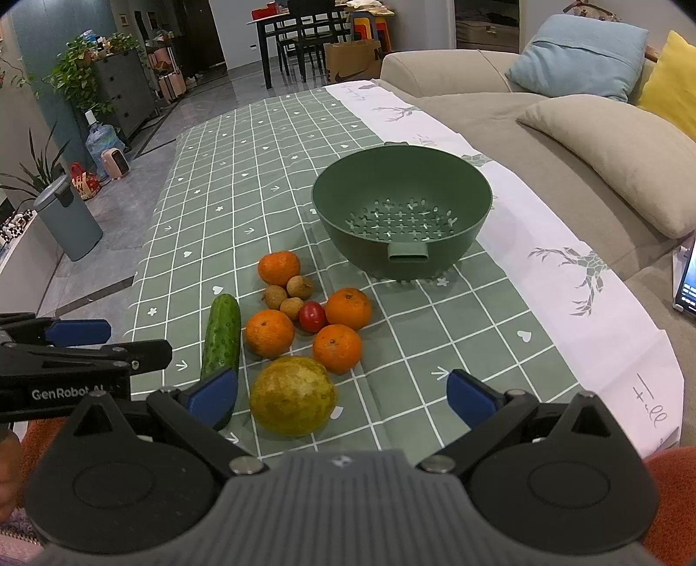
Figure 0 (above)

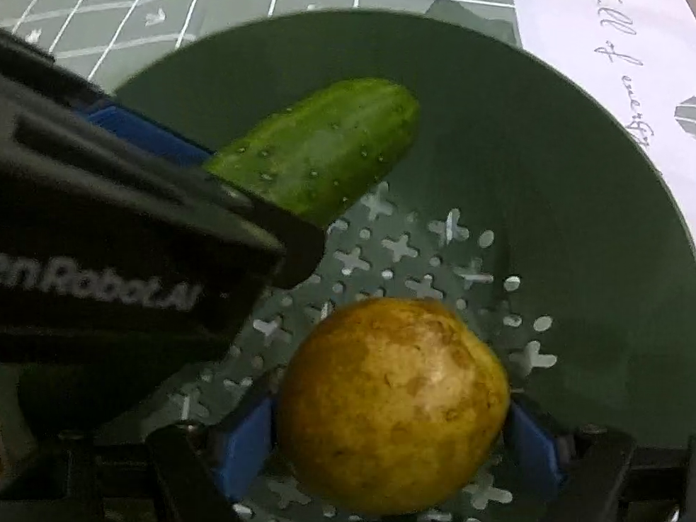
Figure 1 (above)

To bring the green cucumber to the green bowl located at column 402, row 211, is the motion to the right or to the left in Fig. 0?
Right.
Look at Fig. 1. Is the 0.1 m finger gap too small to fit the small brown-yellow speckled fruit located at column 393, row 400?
No.
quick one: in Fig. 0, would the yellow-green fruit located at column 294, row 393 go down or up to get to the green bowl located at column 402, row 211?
Up.
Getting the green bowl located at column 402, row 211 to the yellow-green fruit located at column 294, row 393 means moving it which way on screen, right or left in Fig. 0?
Left.
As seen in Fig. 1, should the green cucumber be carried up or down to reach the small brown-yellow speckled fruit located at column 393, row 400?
Down.
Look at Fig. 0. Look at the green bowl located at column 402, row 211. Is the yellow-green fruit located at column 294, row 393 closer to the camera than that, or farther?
Closer.
